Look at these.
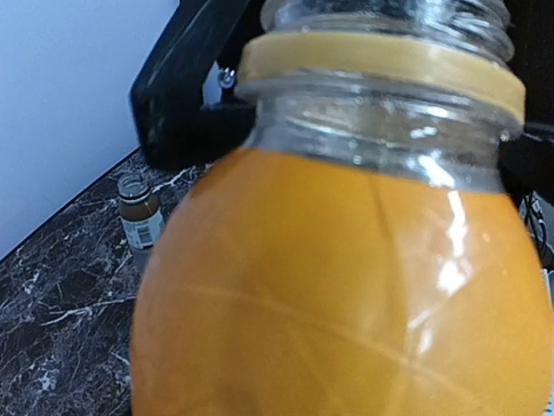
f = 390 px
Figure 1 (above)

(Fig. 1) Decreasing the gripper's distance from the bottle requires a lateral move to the left.
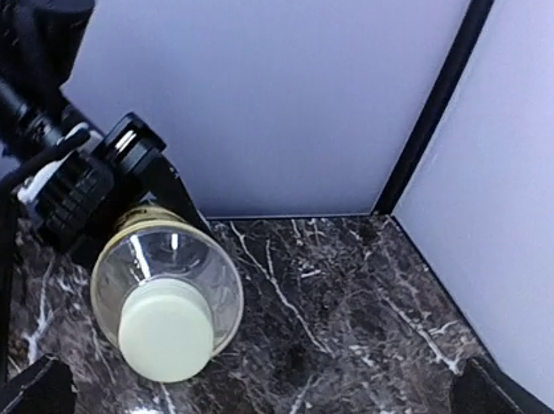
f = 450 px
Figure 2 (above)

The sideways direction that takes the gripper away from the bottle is right.
